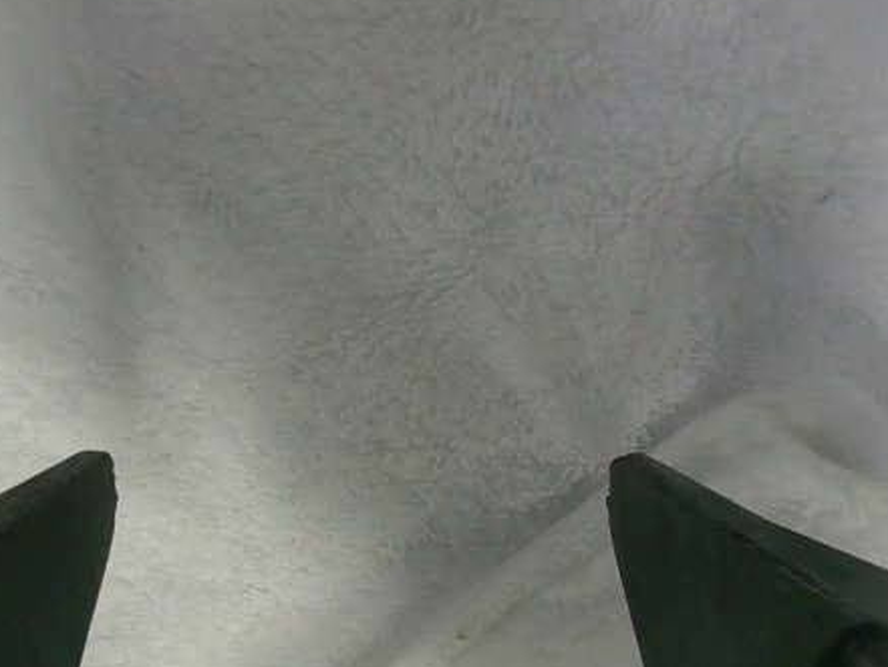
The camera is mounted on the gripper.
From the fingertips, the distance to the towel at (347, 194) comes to 4.8 cm.
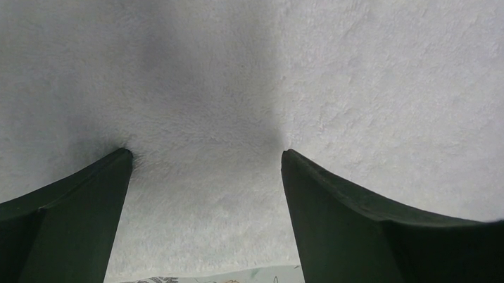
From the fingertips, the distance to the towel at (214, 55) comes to 4.9 cm.
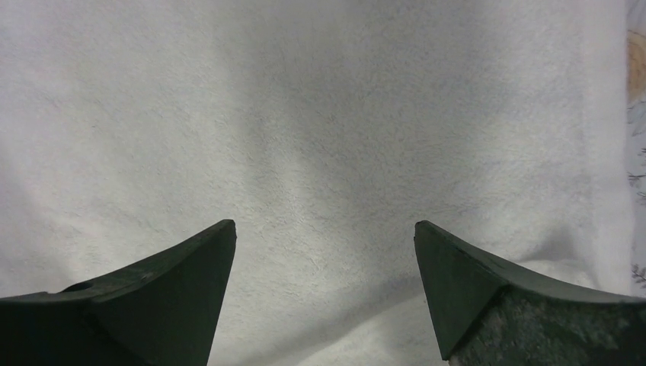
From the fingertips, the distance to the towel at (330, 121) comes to 7.7 cm.
